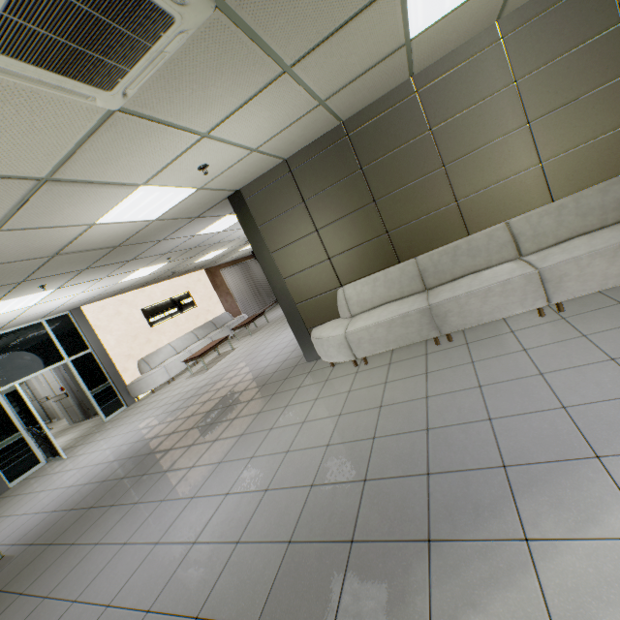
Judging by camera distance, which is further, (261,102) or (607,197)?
(607,197)

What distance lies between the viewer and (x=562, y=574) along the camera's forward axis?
4.65 ft

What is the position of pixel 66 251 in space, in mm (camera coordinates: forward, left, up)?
(4383, 3445, 829)

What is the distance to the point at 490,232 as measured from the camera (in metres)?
4.14

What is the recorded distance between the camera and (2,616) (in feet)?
9.41

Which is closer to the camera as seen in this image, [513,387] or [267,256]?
[513,387]

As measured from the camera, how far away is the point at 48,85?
1720 millimetres

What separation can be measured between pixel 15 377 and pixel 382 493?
924 cm

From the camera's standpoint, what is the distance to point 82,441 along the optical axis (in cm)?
788

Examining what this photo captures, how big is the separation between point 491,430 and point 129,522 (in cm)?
381

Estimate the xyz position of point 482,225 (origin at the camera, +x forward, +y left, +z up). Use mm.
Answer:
(4254, -2373, 1163)

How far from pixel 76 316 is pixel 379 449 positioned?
9.74m

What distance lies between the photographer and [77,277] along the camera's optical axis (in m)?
5.97

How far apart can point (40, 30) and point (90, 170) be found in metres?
1.51

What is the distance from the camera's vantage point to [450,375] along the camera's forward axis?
3.34 m

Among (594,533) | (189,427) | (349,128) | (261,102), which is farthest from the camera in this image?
(189,427)

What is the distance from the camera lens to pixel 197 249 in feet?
28.8

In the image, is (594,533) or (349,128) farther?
(349,128)

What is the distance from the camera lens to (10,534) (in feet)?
14.8

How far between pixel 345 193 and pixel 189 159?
7.48 feet

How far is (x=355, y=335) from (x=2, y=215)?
13.1 feet

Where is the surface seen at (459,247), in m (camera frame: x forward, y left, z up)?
(4.29, -2.07, 0.87)

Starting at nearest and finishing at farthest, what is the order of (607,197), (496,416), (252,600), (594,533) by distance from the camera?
(594,533) < (252,600) < (496,416) < (607,197)
